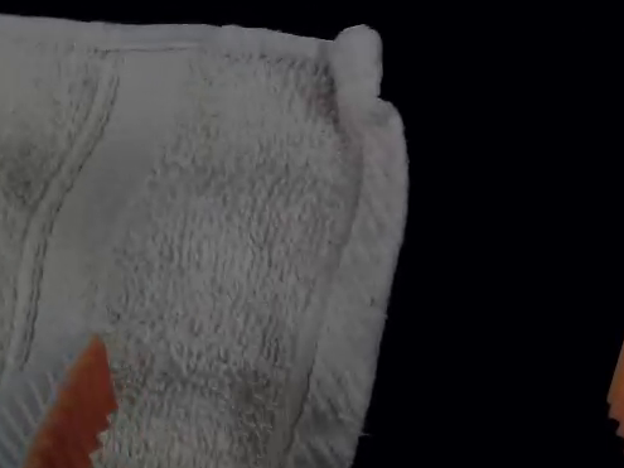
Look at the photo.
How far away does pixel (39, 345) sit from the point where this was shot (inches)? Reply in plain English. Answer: Pixel (39, 345) appears at a camera distance of 6 inches.
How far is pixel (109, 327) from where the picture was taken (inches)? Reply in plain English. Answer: Pixel (109, 327) lies at roughly 6 inches from the camera.
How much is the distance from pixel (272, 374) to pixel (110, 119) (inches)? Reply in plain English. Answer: The direct distance between pixel (272, 374) and pixel (110, 119) works out to 3 inches.
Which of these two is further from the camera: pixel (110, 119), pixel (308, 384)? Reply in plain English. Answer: Checking pixel (110, 119) against pixel (308, 384), the farther from the camera turns out to be pixel (110, 119).
